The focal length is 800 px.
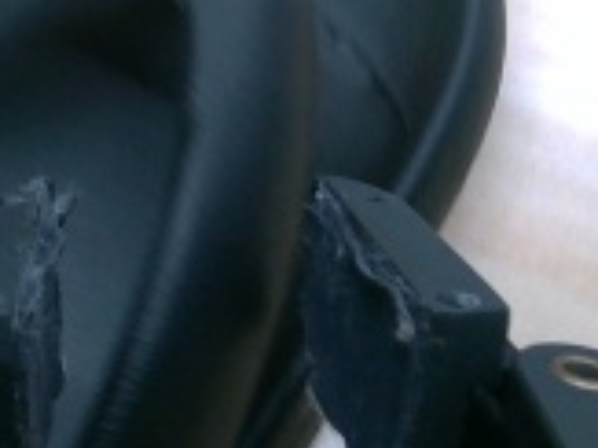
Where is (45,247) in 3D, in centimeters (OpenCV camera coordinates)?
(-2.7, 0.3, 8.4)

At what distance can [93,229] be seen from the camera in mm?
141

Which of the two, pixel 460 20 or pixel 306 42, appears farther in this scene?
pixel 460 20

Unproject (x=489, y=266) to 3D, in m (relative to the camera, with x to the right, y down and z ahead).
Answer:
(0.036, 0.008, 0.167)

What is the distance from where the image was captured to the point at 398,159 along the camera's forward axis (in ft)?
0.489

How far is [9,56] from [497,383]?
12.6 centimetres

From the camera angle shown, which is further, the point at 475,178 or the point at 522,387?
the point at 475,178

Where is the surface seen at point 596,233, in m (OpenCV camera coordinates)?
(0.057, 0.002, 0.173)

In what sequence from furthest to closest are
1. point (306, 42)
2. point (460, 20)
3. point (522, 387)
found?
point (460, 20), point (306, 42), point (522, 387)

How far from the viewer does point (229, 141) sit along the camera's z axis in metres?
0.089

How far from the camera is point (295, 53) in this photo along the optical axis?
0.099 meters

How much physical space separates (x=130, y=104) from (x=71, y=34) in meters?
0.023

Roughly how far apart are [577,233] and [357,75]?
0.053 metres

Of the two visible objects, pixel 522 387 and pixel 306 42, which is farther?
pixel 306 42

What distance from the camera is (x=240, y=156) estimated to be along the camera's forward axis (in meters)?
0.089

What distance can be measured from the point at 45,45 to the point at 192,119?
0.292 ft

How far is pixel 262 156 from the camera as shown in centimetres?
9.1

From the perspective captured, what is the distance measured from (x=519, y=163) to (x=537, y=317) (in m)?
0.035

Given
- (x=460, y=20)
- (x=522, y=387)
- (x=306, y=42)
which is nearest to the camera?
(x=522, y=387)

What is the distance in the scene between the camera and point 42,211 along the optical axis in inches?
3.45

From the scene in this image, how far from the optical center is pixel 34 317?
0.248ft

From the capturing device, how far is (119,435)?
77 mm
